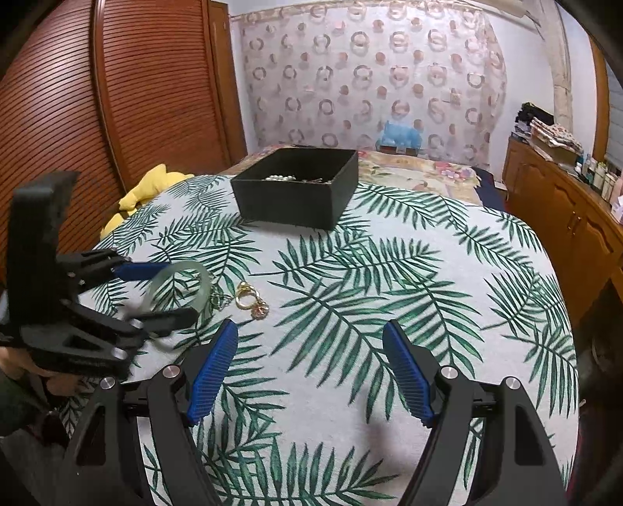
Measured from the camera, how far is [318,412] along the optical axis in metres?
0.128

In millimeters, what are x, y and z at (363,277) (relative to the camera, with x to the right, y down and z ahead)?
(47, 13, 208)

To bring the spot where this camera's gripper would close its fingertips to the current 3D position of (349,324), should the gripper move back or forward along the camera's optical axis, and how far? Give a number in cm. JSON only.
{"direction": "forward", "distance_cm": 4.6}

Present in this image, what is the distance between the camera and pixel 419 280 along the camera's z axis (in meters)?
0.197

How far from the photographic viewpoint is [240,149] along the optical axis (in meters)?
2.188

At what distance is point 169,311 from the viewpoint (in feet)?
0.462

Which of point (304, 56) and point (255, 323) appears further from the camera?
point (304, 56)

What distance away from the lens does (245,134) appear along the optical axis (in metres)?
2.199

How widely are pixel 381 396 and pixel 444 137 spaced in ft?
6.930

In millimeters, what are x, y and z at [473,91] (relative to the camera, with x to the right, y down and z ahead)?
(1287, -1347, 1185)

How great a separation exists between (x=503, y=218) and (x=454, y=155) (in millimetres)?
1849

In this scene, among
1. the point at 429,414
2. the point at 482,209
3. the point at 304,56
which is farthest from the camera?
the point at 304,56

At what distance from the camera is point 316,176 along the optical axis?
0.350 meters

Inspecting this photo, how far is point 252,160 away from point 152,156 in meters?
0.599

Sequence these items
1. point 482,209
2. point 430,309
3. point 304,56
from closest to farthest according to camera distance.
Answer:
point 430,309
point 482,209
point 304,56

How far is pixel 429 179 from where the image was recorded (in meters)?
1.035

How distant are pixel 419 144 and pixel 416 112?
0.954 feet

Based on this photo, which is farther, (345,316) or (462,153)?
(462,153)

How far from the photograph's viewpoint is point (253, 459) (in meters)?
0.106

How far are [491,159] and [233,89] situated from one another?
244.8cm

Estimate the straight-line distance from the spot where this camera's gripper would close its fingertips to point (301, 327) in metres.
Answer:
0.050

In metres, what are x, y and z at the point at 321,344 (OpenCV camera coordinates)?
(0.008, 0.058, 0.165)

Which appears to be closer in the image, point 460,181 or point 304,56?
point 460,181

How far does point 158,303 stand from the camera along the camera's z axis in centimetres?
20.6

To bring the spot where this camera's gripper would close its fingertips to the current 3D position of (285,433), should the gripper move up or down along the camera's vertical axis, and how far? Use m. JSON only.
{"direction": "down", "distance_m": 0.068}

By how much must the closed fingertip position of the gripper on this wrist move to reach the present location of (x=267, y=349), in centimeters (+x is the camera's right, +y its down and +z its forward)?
(-3.2, 2.7, 3.6)

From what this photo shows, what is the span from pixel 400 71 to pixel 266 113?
1316 mm
